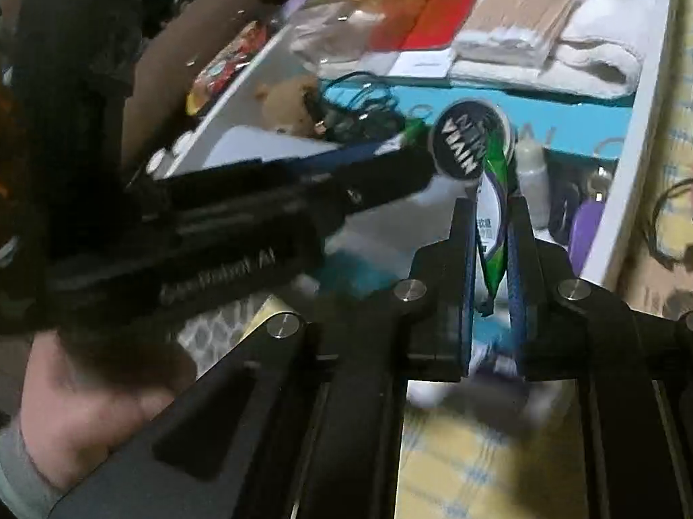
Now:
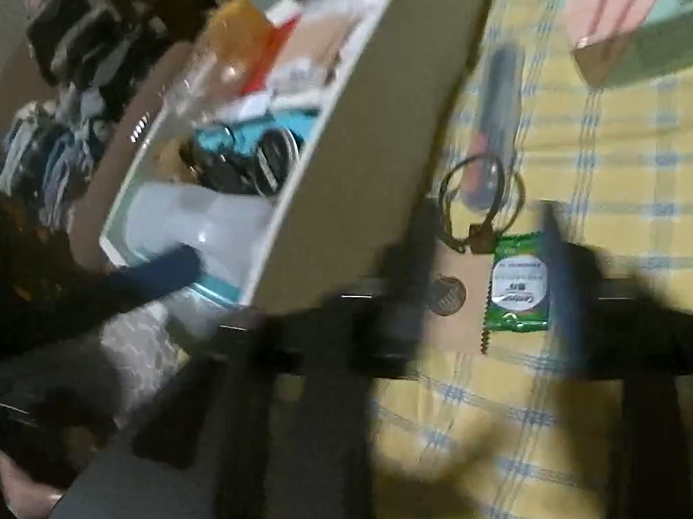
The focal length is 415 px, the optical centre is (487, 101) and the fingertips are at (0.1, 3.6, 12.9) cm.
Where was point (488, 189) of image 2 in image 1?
out of view
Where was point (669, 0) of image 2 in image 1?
out of view
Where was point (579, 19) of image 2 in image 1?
out of view
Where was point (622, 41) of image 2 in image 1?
out of view
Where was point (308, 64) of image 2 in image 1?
[534, 36]
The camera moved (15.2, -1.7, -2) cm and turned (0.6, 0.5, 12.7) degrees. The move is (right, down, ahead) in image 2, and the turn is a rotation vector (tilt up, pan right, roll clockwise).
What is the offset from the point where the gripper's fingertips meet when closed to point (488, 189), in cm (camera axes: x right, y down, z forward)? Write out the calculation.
In image 1: out of view, so can't triangulate
Depth by eye ≈ 24.9 cm
Right of the camera = (x - centre x) × depth / focal length = (488 - 487) × 24.9 / 415 = 0.1 cm
Down from the camera = (y - centre y) × depth / focal length = (189 - 101) × 24.9 / 415 = 5.3 cm
From the fingertips = (right, down, depth) - fingertips = (0.1, 5.3, 24.9) - (0.1, 3.6, 12.9) = (0.0, 1.7, 12.0) cm
Between the fingers? no
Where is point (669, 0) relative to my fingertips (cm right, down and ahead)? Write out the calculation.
In image 1: out of view, so can't triangulate
Depth by eye ≈ 22.0 cm
Right of the camera ≈ 10.6 cm
Down from the camera ≈ -5.9 cm
From the fingertips = (right, down, depth) - fingertips = (10.6, -5.9, 22.0) - (0.1, 3.6, 12.9) = (10.5, -9.5, 9.1) cm
Between the fingers? no
